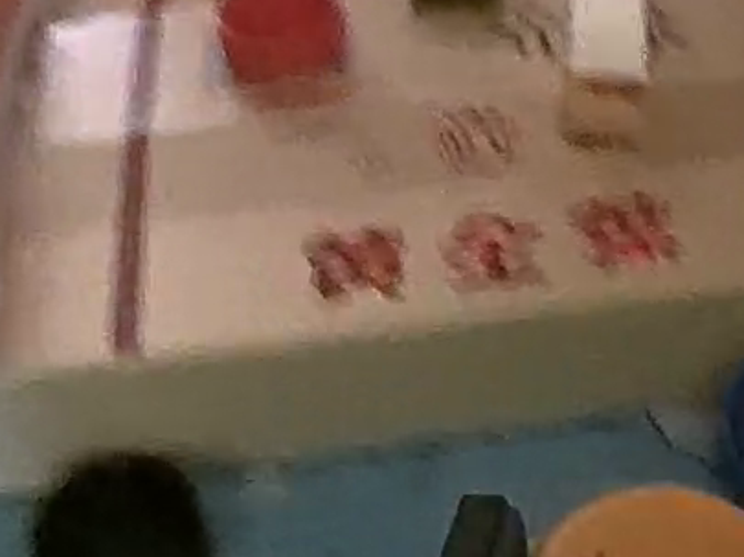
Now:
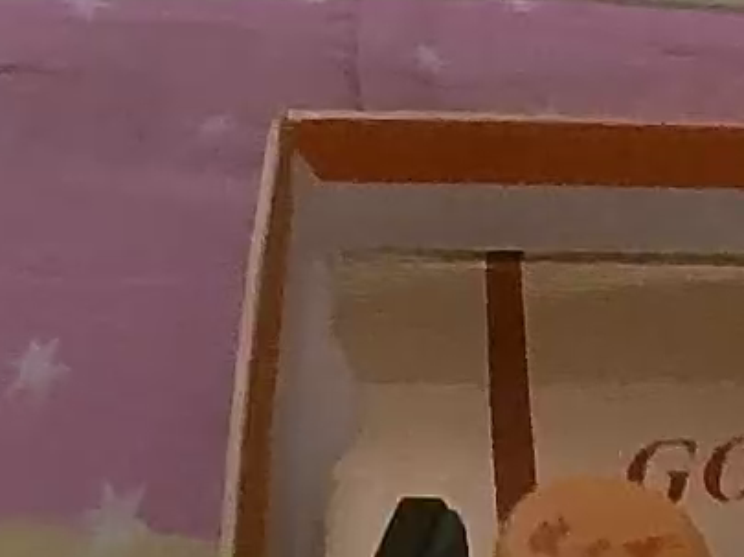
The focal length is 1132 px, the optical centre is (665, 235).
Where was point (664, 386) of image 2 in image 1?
out of view
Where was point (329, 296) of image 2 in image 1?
out of view
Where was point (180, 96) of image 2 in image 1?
out of view
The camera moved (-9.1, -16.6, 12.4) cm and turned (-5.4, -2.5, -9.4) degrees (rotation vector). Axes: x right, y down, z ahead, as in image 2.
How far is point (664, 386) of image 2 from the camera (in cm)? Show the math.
Same point in image 1: out of view, so can't triangulate
Depth by eye: about 18.1 cm
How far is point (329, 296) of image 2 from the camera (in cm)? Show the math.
Same point in image 1: out of view, so can't triangulate
Depth by eye: about 17.8 cm
